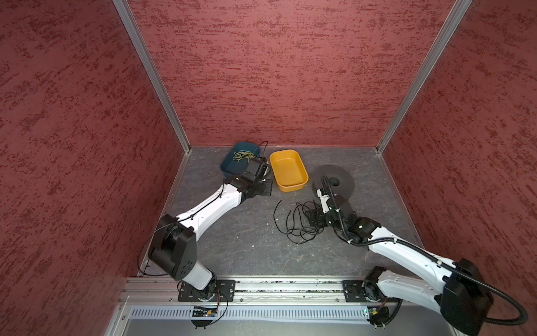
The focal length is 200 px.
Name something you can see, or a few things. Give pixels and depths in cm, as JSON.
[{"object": "white vented cable duct", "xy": [228, 314], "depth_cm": 72.0}]
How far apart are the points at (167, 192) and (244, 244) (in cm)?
52.6
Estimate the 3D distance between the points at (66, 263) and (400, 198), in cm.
134.6
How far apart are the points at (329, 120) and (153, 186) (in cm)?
94.5
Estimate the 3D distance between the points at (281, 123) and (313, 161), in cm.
28.5
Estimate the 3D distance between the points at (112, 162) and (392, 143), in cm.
133.6
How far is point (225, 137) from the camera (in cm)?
123.2
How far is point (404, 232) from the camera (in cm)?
92.0
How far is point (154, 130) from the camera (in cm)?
94.7
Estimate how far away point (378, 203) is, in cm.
100.9
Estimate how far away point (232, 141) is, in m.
1.235
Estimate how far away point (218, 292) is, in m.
0.750
